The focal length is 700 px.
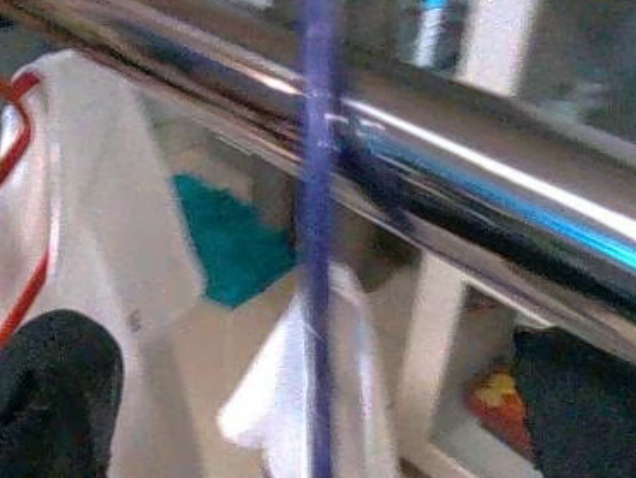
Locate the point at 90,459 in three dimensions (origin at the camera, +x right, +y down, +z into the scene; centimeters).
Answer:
(-2.6, 2.6, 7.7)

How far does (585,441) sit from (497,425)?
1.022m

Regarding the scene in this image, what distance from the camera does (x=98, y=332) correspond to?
3.73 inches

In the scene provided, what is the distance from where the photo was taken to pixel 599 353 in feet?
0.283

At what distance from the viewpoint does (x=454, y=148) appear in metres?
0.095

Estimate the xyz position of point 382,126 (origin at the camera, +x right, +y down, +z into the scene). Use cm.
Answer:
(0.9, -1.6, 10.0)

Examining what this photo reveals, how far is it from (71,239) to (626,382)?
0.246 m

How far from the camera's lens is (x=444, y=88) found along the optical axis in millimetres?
101

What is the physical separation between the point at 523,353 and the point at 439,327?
79.7 cm

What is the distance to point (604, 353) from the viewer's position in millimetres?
84

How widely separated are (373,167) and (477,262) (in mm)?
20

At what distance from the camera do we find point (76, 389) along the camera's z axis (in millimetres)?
80

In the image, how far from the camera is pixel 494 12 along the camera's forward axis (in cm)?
70.3

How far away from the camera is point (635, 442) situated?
74 mm

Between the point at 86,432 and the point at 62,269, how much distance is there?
0.706 feet

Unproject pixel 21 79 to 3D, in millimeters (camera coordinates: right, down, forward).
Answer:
(-113, -60, 263)

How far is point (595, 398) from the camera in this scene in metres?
0.082
